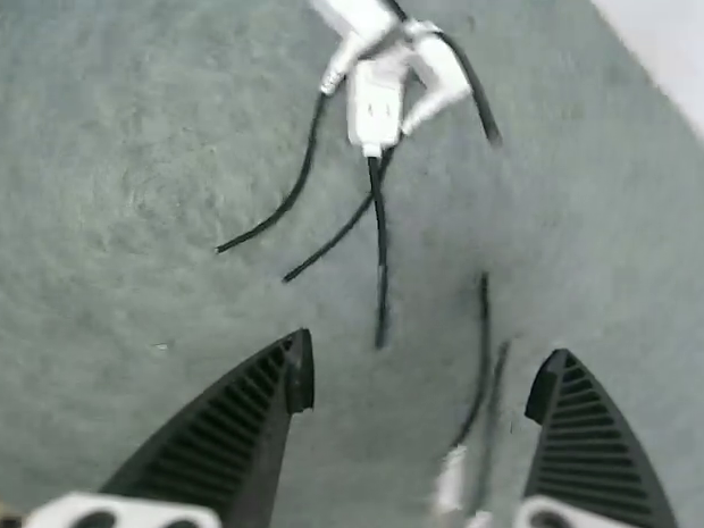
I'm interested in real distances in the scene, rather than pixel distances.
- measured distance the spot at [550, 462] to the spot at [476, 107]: 12.4 inches
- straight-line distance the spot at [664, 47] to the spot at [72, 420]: 19.6 inches
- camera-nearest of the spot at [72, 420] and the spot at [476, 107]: the spot at [72, 420]
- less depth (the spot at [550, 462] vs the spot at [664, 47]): the spot at [550, 462]
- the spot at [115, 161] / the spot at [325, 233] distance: 5.0 inches
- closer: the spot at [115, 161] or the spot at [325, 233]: the spot at [115, 161]
